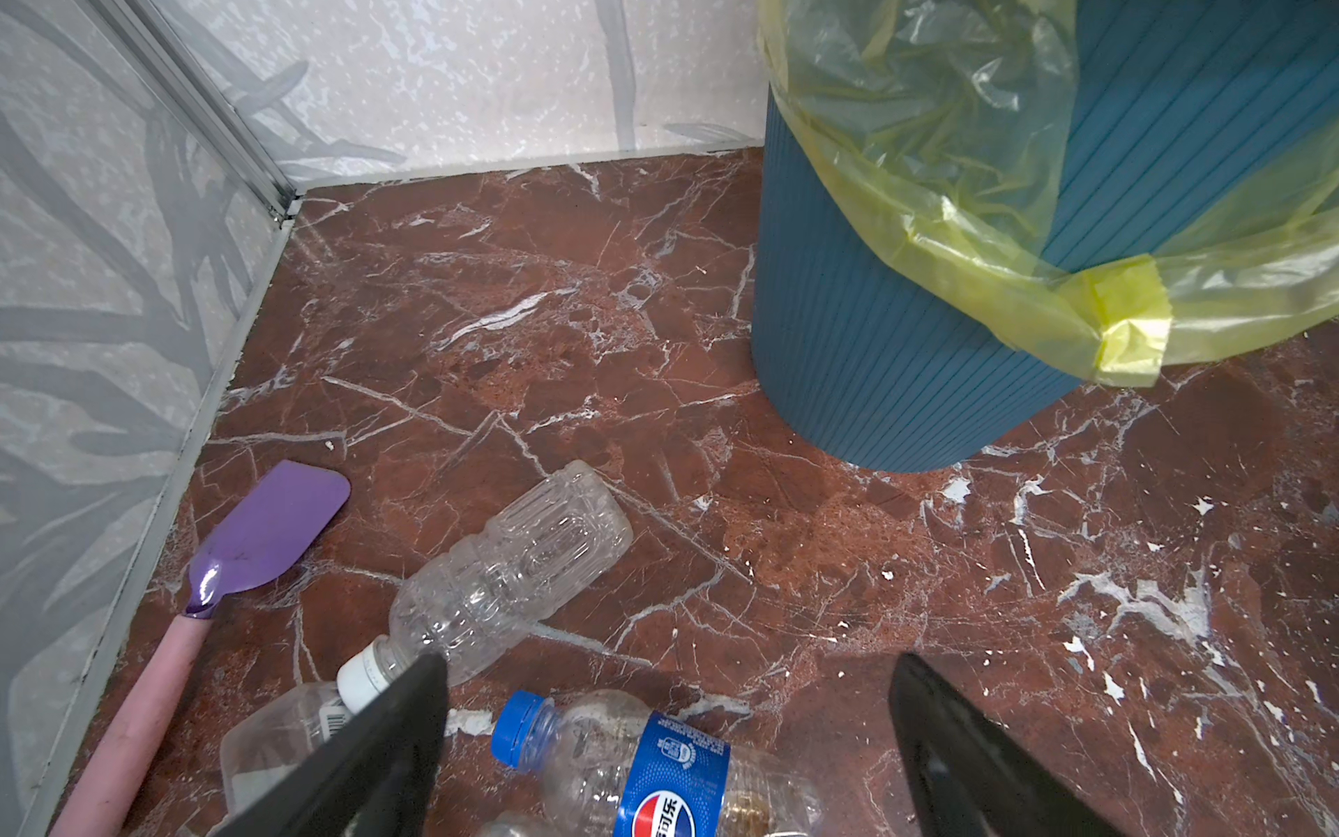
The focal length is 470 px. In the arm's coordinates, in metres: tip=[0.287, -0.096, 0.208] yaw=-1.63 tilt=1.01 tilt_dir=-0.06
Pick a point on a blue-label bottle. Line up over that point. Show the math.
Blue-label bottle: pixel (674, 775)
Where the gripper would land: (671, 702)
Error right in the image ≈ 0.002 m
Error up in the image ≈ -0.027 m
Image right, in the arm's axes = (cos(yaw), sin(yaw)) = (cos(-1.63), sin(-1.63)) = (-0.059, -0.998)
Image up, in the arm's axes = (-sin(yaw), cos(yaw)) = (0.998, -0.059)
Move = error right * image right + error up * image up = 0.002 * (-0.059, -0.998) + (-0.027) * (0.998, -0.059) = (-0.027, 0.000) m
Target = tip + move = (0.287, -0.096) + (-0.027, 0.000) = (0.260, -0.096) m
Distance to move = sqrt((-0.027)^2 + 0.000^2) = 0.027 m
Already lined up (within 0.02 m)? 0.027 >= 0.02, so no
